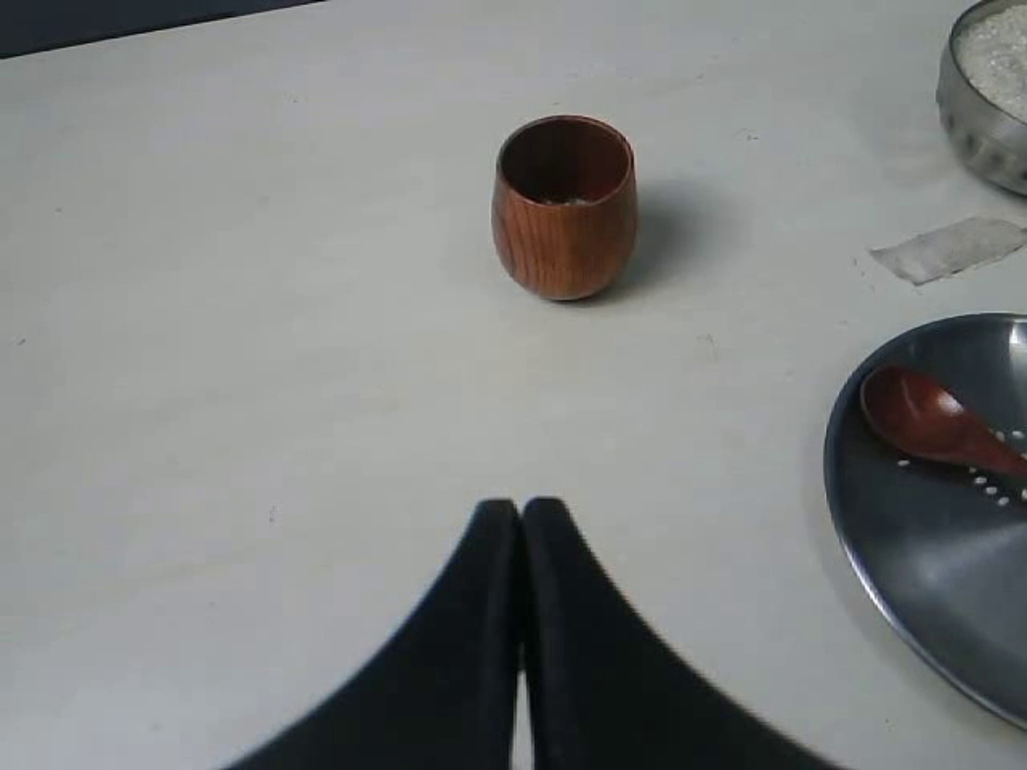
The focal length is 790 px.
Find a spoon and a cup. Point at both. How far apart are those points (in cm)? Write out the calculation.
Spoon: pixel (907, 408), depth: about 36.5 cm
Cup: pixel (543, 241), depth: about 37.5 cm
Difference across the image: about 18.4 cm
Depth difference = 37.5 - 36.5 = 1.0 cm
Straight-line distance = sqrt(difference across the image^2 + depth difference^2) = sqrt(18.4^2 + 1.0^2) = 18.4 cm
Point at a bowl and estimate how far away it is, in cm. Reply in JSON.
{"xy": [986, 135], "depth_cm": 43.8}
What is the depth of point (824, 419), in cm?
38.5
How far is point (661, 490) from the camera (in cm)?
36.6
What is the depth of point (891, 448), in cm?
36.1
